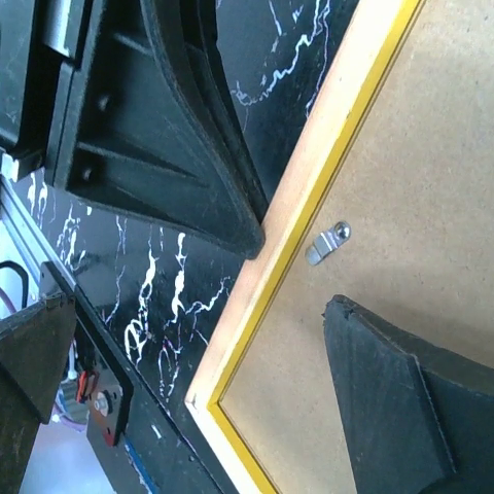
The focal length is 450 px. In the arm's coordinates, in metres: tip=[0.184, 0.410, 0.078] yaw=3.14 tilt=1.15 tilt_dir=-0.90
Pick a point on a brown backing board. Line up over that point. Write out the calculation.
Brown backing board: pixel (492, 195)
Going straight down, the gripper lands at: (297, 289)
Offset right in the image ≈ 0.070 m
Offset up in the image ≈ 0.035 m
Image right, in the arm's axes = (cos(yaw), sin(yaw)) = (cos(3.14), sin(3.14)) = (-1.000, 0.002)
Image up, in the arm's axes = (-sin(yaw), cos(yaw)) = (-0.002, -1.000)
Move = offset right × image right + offset up × image up = 0.070 × (-1.000, 0.002) + 0.035 × (-0.002, -1.000) = (-0.070, -0.035) m
New position = tip + move = (0.184, 0.410) + (-0.070, -0.035) = (0.114, 0.375) m
Distance to move = √((-0.070)² + (-0.035)²) = 0.078 m
Lined up before moving (within 0.02 m)? 0.078 ≥ 0.02, so no
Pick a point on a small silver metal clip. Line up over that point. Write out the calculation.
Small silver metal clip: pixel (331, 237)
Going straight down, the gripper lands at: (297, 289)
Offset right in the image ≈ 0.017 m
Offset up in the image ≈ 0.022 m
Image right, in the arm's axes = (cos(yaw), sin(yaw)) = (cos(3.14), sin(3.14)) = (-1.000, 0.002)
Image up, in the arm's axes = (-sin(yaw), cos(yaw)) = (-0.002, -1.000)
Move = offset right × image right + offset up × image up = 0.017 × (-1.000, 0.002) + 0.022 × (-0.002, -1.000) = (-0.017, -0.022) m
New position = tip + move = (0.184, 0.410) + (-0.017, -0.022) = (0.167, 0.388) m
Distance to move = √((-0.017)² + (-0.022)²) = 0.028 m
Lined up before moving (within 0.02 m)? 0.028 ≥ 0.02, so no
